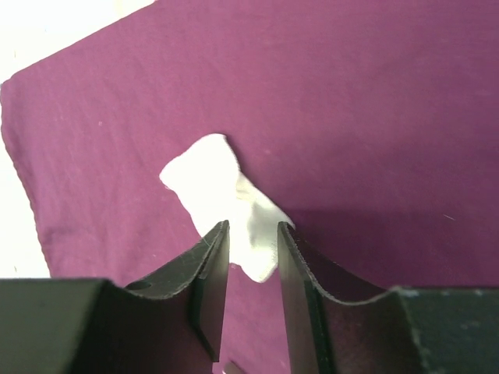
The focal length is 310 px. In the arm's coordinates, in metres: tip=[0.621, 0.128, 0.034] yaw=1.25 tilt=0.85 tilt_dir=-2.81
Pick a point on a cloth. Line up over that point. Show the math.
Cloth: at (205, 177)
Spot straight below the gripper: (260, 224)
Error right in the image ≈ -0.036 m
Error up in the image ≈ 0.021 m
Image right, in the arm's axes = (cos(yaw), sin(yaw)) = (cos(1.25), sin(1.25)) = (0.315, 0.949)
Image up, in the arm's axes = (-sin(yaw), cos(yaw)) = (-0.949, 0.315)
Move = error right × image right + error up × image up = -0.036 × (0.315, 0.949) + 0.021 × (-0.949, 0.315) = (-0.031, -0.028) m
Goal = tip + move = (0.621, 0.128) + (-0.031, -0.028) = (0.590, 0.100) m
Distance to move = √((-0.031)² + (-0.028)²) = 0.042 m
Lined up before the move (within 0.02 m)? 0.042 ≥ 0.02, so no
